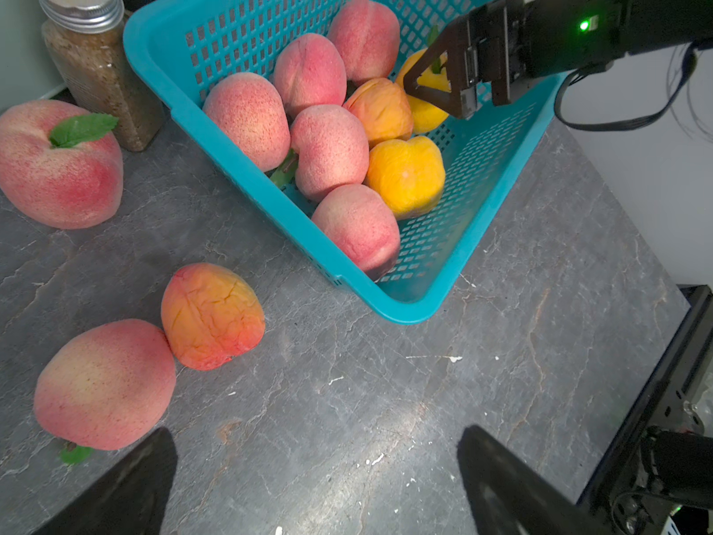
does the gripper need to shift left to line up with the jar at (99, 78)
yep
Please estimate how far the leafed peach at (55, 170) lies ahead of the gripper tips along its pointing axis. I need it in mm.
131
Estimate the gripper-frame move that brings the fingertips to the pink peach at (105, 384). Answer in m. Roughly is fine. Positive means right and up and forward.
-0.12, -0.04, 0.06
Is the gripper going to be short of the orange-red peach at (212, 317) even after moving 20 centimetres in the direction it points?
nope
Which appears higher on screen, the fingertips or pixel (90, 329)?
pixel (90, 329)
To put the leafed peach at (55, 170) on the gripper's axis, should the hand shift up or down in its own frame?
up
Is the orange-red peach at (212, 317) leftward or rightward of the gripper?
left
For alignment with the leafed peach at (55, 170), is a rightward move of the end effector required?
nope
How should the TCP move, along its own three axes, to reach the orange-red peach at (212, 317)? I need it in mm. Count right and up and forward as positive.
-68, -26, 99
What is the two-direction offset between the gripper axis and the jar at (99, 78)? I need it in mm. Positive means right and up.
-145, 105
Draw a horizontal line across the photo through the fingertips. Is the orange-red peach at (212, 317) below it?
nope
